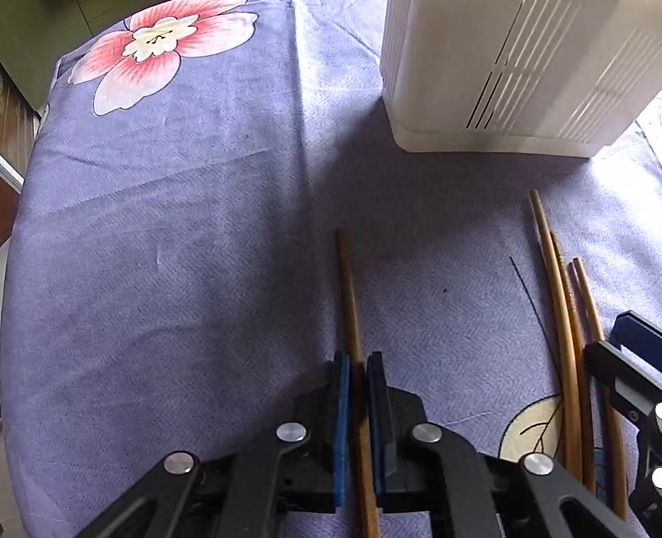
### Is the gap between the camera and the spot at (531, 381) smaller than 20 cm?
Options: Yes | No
Yes

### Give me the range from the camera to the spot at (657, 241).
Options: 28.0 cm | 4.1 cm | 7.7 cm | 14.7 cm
14.7 cm

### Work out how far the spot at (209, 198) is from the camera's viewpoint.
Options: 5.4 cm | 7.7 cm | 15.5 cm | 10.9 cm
15.5 cm

